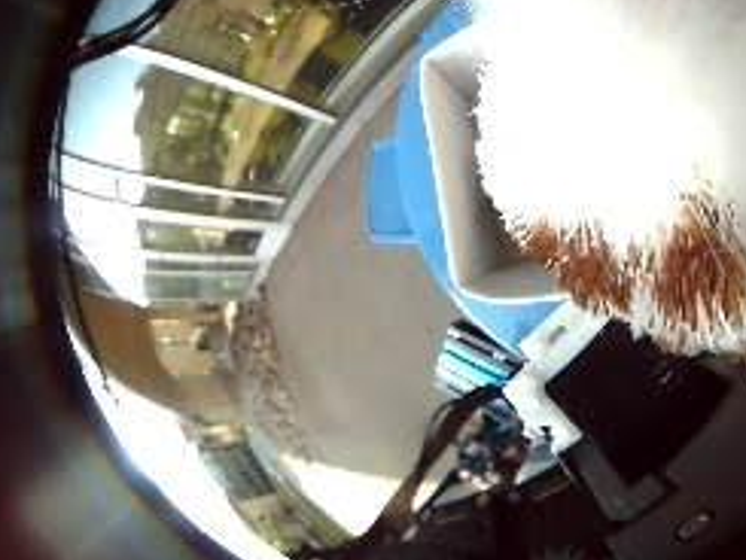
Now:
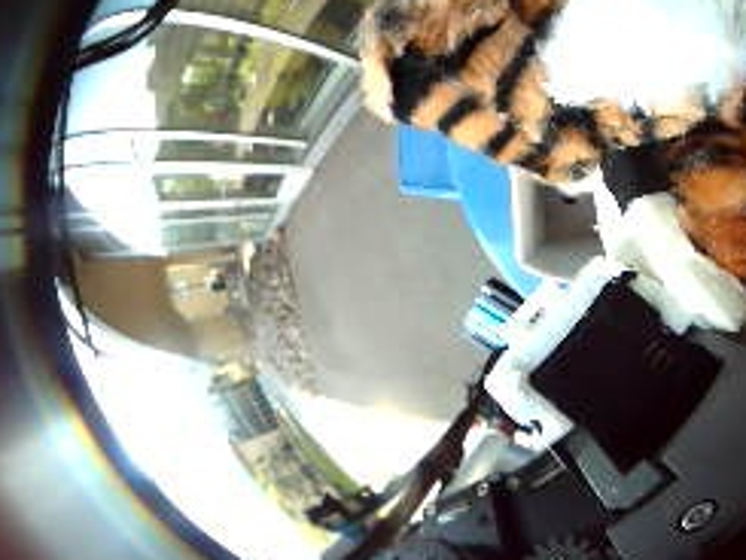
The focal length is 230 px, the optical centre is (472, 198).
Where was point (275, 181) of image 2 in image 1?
[255, 238]
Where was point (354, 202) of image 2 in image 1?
[332, 258]
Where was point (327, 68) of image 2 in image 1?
[303, 125]
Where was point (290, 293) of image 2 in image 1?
[274, 355]
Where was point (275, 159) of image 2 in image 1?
[255, 215]
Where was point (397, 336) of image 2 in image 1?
[384, 397]
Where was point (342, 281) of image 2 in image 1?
[324, 341]
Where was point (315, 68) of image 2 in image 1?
[292, 126]
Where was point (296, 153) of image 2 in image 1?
[275, 209]
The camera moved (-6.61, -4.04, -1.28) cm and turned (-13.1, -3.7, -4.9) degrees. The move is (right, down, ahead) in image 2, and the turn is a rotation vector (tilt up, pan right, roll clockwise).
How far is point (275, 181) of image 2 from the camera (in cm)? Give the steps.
Same point in image 1: (255, 238)
Lens distortion: too large to triangulate
Depth by eye: about 231.7 cm
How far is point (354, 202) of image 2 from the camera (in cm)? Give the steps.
Same point in image 1: (332, 258)
Lens distortion: too large to triangulate
Depth by eye: about 196.1 cm
